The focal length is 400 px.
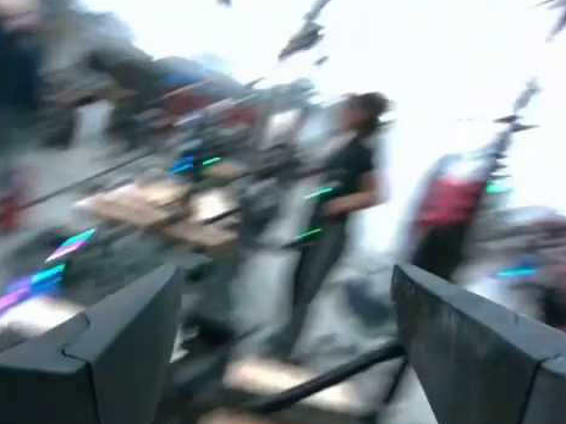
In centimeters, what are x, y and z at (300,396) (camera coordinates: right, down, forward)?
(3.1, 35.0, 75.1)

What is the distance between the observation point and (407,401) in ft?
2.54

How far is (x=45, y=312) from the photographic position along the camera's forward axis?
794mm

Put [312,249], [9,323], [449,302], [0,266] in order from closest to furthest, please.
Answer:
[449,302]
[9,323]
[312,249]
[0,266]

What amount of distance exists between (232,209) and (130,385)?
6.879ft

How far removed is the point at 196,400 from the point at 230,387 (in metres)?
0.07

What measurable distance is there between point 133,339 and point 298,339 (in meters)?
2.14

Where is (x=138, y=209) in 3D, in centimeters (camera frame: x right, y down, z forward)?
(-65.6, -1.1, 175.3)

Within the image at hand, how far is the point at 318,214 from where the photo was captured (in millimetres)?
1980

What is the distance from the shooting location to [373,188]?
76.44 inches

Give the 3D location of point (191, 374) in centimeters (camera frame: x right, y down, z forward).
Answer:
(-17.5, 30.9, 73.7)

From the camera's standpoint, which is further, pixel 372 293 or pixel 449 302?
pixel 372 293

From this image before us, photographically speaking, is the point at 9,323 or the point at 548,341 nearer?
the point at 548,341

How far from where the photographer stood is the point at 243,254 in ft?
5.72

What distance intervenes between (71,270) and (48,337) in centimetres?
196.0

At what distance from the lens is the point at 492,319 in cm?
7.5

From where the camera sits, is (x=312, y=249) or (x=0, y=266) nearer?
(x=312, y=249)

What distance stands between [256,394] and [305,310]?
4.262 ft

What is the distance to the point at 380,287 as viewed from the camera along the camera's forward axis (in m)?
2.71

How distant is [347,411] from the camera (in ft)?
2.75

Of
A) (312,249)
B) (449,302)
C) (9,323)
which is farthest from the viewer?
(312,249)

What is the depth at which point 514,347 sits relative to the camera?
0.07 meters
